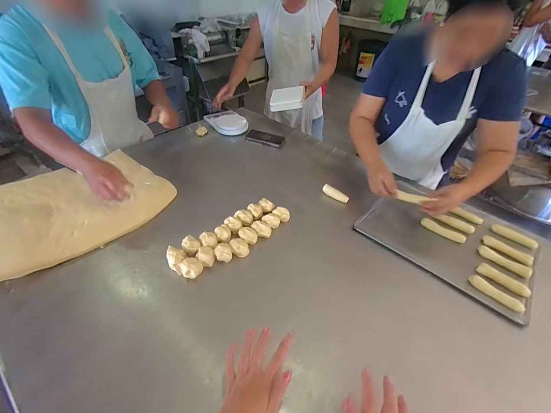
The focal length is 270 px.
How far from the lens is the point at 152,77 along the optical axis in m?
1.164

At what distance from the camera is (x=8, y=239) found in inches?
25.63

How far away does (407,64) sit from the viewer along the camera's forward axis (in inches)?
34.21

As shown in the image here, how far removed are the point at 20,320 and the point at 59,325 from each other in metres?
0.078

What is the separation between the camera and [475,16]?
66.7 centimetres

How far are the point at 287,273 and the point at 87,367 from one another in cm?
45.2

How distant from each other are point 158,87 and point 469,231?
4.030ft

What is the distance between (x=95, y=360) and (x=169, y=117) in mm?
793

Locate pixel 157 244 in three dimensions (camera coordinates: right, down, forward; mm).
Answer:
(-325, 106, 755)

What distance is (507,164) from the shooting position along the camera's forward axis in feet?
2.711

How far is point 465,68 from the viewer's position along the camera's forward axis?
0.792 metres

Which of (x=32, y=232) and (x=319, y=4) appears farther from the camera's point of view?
(x=319, y=4)

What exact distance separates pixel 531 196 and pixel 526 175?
28.4 cm

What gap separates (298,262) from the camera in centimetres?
72.4

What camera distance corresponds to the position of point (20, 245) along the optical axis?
652 mm

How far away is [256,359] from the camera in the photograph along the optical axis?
45.9cm

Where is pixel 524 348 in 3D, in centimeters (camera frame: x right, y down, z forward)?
(55.4, 31.5, 61.0)

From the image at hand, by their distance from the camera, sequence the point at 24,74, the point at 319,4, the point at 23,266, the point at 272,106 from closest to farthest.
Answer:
the point at 23,266 → the point at 24,74 → the point at 272,106 → the point at 319,4

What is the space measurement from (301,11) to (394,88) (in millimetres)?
812

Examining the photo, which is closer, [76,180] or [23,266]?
[23,266]

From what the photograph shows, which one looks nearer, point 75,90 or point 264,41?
point 75,90

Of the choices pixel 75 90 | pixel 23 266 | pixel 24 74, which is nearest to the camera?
pixel 23 266

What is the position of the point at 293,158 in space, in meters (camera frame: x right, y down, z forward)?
(0.072, -0.196, 1.128)
